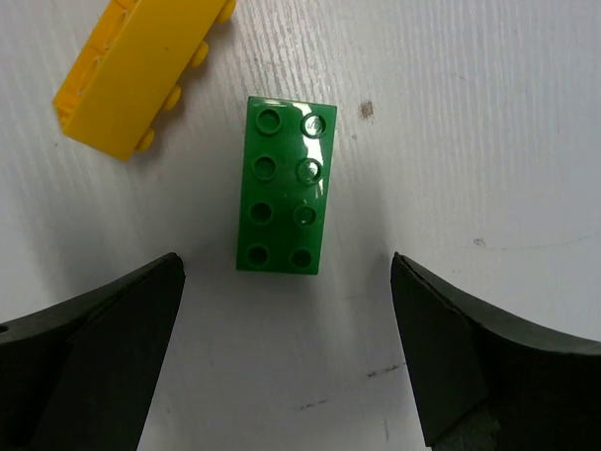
Input: After exchanging the two side halves of this picture, would the right half contain the orange lego at (x=144, y=60)?
A) yes
B) no
Output: A)
Input: Would it be a mistake to describe the orange lego at (x=144, y=60) as being to the left of the dark green lego at (x=289, y=184) in this photo?
A) no
B) yes
Output: A)
